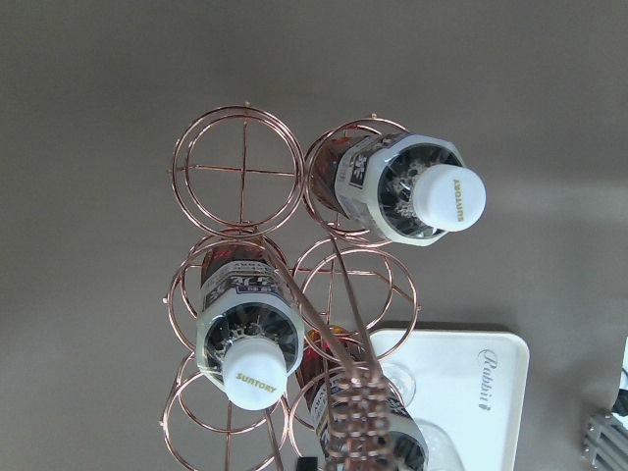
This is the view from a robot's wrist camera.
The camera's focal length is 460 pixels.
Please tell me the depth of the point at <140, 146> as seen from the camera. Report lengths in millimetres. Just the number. 525
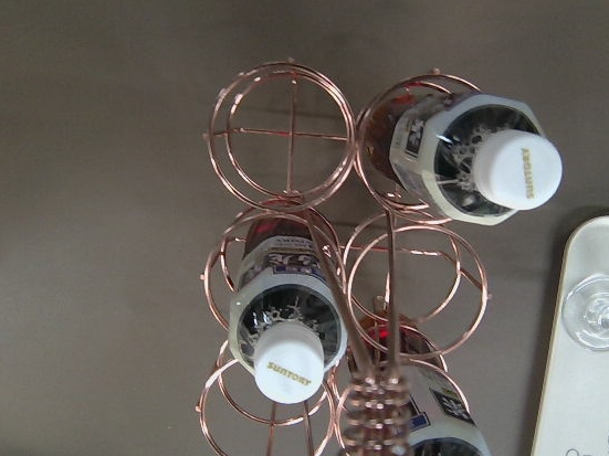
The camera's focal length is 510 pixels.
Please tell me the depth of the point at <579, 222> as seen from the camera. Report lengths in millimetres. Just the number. 436
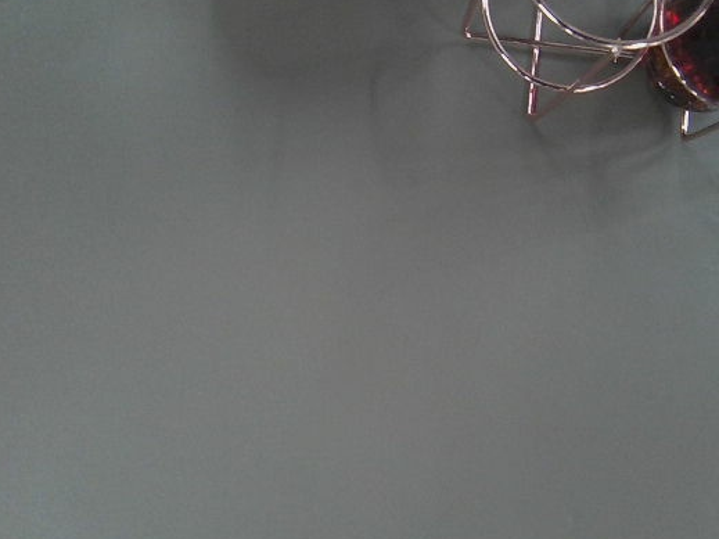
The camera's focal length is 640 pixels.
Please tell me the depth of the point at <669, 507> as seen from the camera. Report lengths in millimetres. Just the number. 349
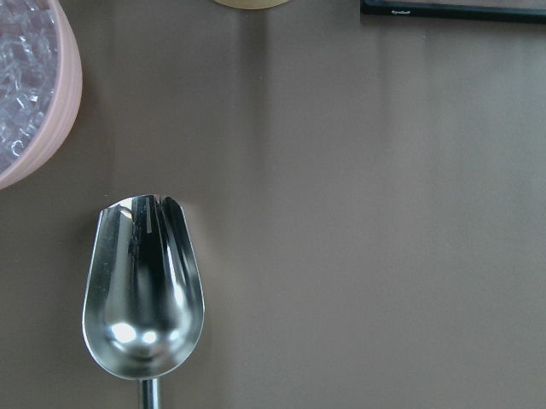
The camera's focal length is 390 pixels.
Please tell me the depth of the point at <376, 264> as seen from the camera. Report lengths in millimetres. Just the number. 354
